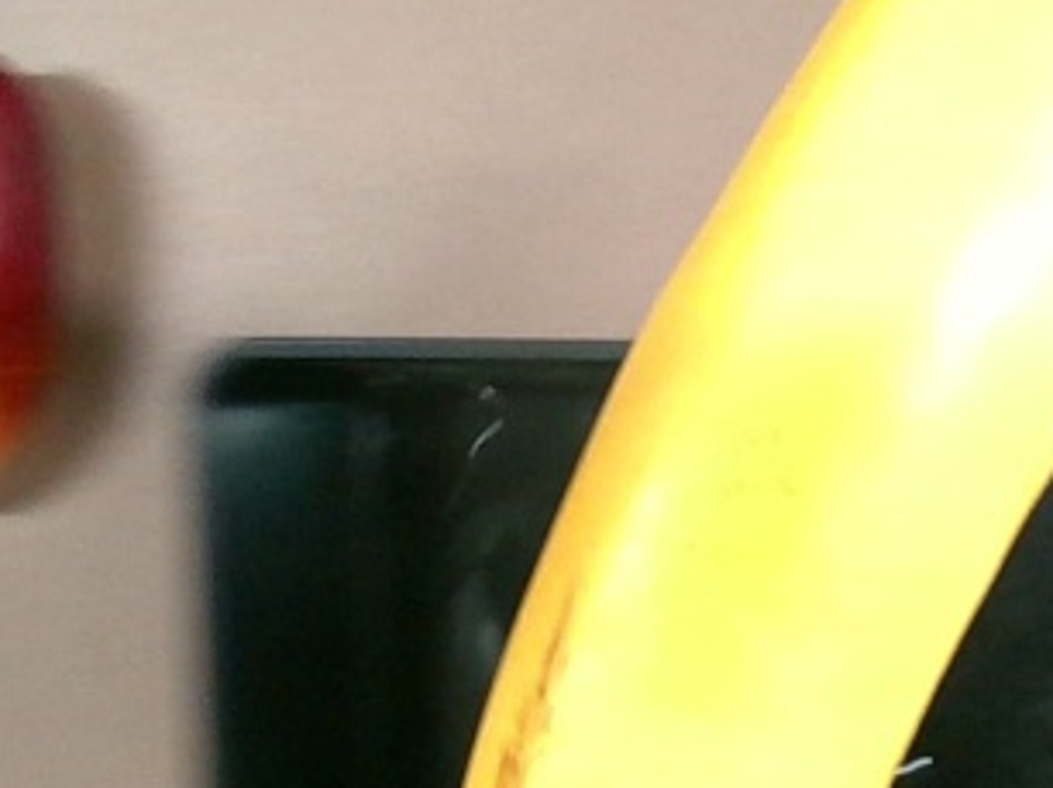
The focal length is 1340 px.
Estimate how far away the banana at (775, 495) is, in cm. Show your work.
True span ≈ 3.5 cm
Edges: (595, 430), (996, 575)
Apparent span = sqrt((996 - 595)^2 + (575 - 430)^2) = 426 px
Distance = focal length * true span / apparent span = 1340 * 3.5 / 426 = 11.0 cm
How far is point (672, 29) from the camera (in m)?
0.36
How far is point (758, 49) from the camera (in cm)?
36.0
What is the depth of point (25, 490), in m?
0.37
